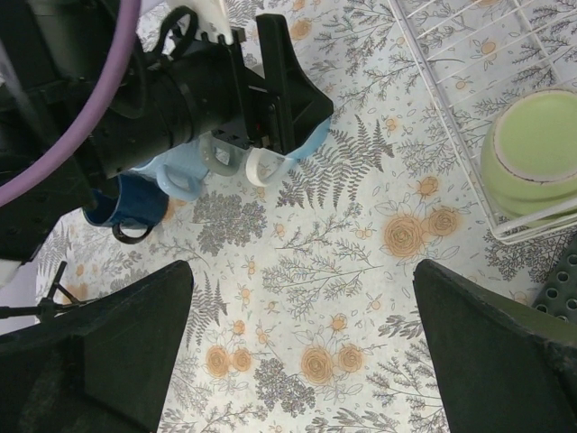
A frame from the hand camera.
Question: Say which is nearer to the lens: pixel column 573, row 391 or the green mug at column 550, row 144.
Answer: Pixel column 573, row 391.

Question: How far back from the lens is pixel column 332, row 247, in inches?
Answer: Approximately 17 in.

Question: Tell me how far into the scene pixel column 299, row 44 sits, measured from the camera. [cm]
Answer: Approximately 50 cm.

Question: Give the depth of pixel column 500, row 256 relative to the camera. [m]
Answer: Approximately 0.34 m.

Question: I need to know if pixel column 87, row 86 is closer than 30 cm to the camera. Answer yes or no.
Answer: Yes.

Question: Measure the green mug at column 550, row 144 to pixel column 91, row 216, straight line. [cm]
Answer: Approximately 56 cm.

